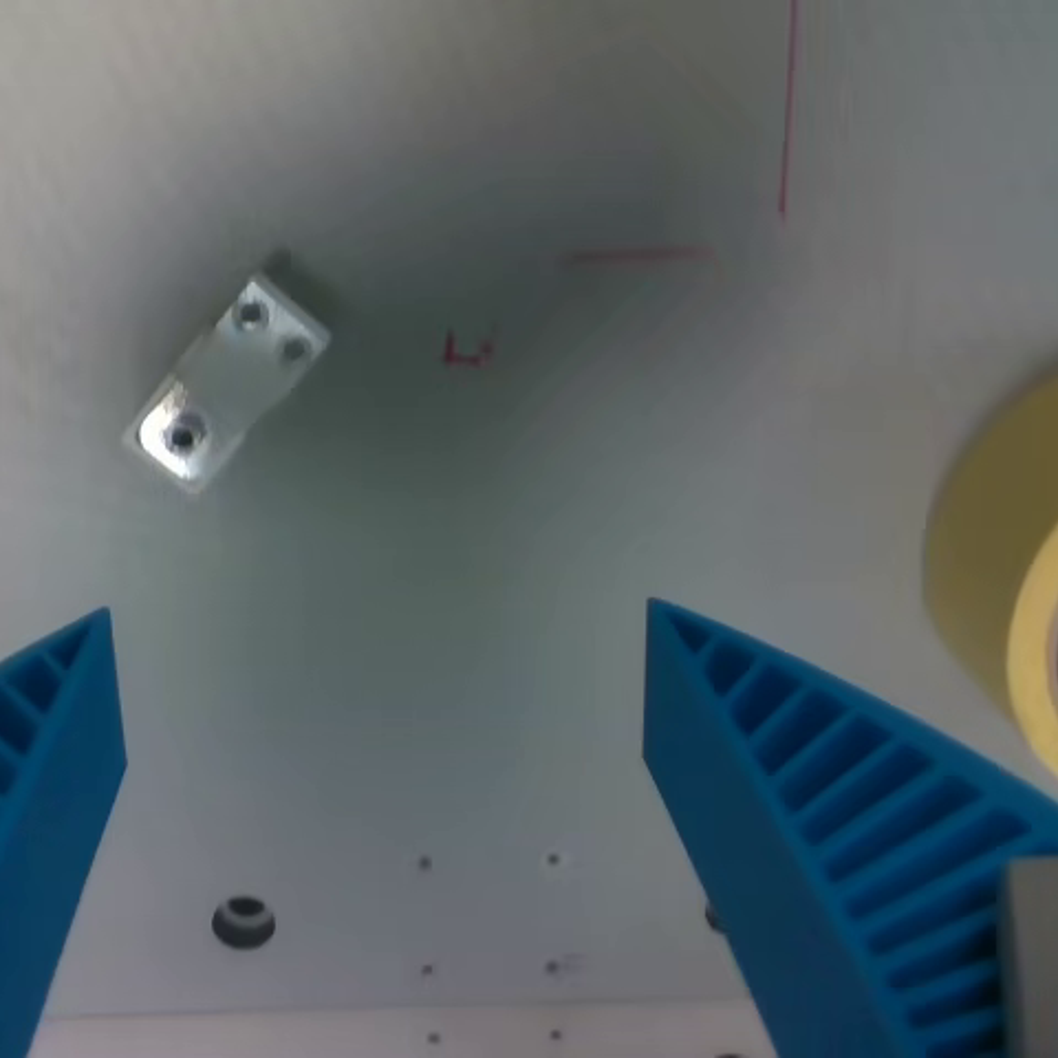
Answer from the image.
From this photo, how wide is the small metal bracket @ (256, 353)? Reply in plain English.
The small metal bracket @ (256, 353): about 2.2 centimeters.
In three-dimensional space, how far apart are the yellowish tape roll @ (995, 538) and the small metal bracket @ (256, 353)? Reply in plain English.
approx 17.2 centimeters
